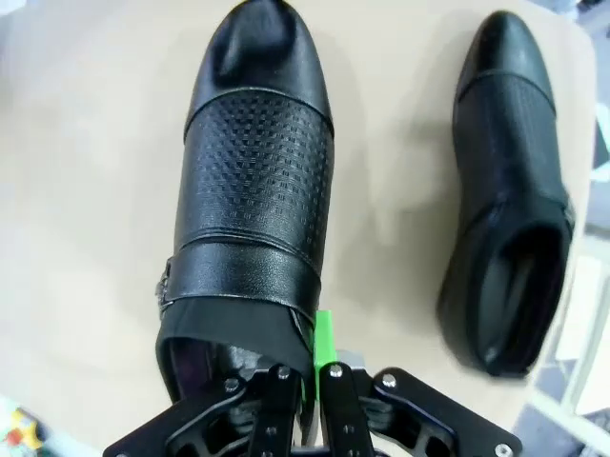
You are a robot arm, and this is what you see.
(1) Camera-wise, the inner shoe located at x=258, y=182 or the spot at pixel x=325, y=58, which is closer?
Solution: the inner shoe located at x=258, y=182
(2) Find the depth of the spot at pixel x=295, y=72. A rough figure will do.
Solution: around 14 centimeters
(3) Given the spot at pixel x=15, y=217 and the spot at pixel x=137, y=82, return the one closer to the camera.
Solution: the spot at pixel x=137, y=82
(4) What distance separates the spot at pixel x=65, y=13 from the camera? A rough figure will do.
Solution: around 25 centimeters
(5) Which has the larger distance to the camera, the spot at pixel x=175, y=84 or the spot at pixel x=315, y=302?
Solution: the spot at pixel x=175, y=84
